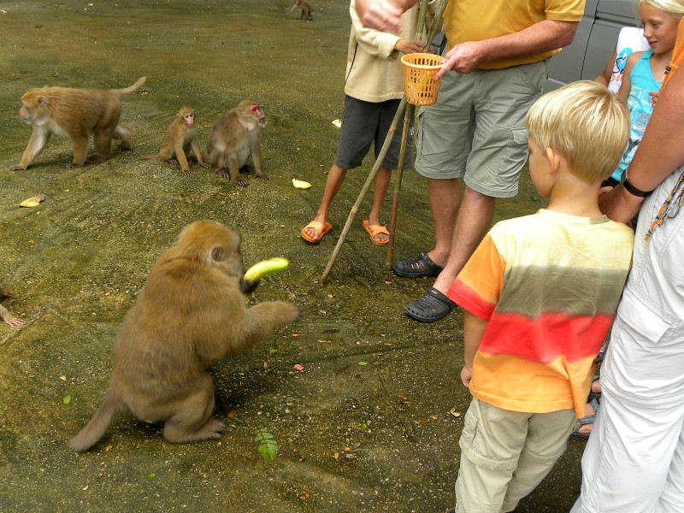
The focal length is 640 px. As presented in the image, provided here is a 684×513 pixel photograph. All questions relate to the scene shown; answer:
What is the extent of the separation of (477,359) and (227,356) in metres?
1.59

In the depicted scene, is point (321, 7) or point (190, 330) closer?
point (190, 330)

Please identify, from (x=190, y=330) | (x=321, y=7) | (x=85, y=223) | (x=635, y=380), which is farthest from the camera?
(x=321, y=7)

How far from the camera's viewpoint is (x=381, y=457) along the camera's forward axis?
321 cm

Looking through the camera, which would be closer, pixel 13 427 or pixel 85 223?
pixel 13 427

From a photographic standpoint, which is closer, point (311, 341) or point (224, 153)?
point (311, 341)

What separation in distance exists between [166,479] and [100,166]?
13.0 feet

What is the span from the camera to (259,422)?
341 centimetres

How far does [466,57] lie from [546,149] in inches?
61.1

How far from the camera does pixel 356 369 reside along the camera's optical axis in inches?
150

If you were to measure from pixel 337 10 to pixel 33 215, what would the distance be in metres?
10.7

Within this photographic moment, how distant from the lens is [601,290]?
7.14 feet

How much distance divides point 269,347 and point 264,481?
107 centimetres

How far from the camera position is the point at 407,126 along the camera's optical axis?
4.23 meters

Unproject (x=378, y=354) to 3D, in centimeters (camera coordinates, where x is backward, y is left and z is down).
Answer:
(-396, -22, 60)

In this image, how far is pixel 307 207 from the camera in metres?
5.71

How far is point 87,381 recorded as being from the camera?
11.7ft

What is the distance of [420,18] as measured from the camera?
3.98 metres

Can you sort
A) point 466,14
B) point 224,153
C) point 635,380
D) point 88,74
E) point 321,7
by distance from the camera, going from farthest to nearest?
point 321,7
point 88,74
point 224,153
point 466,14
point 635,380

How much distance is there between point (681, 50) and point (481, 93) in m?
2.00

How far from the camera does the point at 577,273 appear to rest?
214 cm

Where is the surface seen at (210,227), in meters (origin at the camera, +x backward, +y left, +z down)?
(-3.35, 0.68, -0.15)

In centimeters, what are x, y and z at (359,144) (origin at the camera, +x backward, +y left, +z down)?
(-490, -13, -85)
